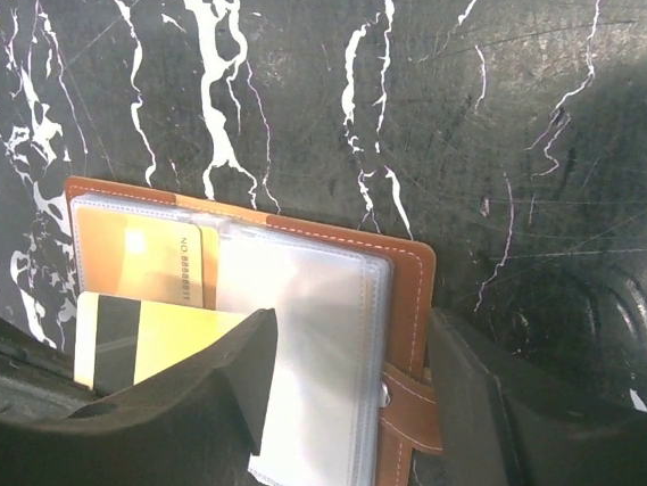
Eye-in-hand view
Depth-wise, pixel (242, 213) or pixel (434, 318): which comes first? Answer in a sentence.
The nearer one is pixel (434, 318).

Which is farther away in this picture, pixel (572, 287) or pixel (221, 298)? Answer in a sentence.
It would be pixel (221, 298).

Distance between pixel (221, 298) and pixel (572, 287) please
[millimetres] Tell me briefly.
Roughly 112 mm in a straight line.

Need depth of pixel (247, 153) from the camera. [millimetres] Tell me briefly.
Depth: 171 mm.

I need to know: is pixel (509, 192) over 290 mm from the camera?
no

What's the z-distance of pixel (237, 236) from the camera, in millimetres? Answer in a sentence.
It's 168 mm away.

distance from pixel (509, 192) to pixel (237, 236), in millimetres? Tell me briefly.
Best guess: 89 mm.

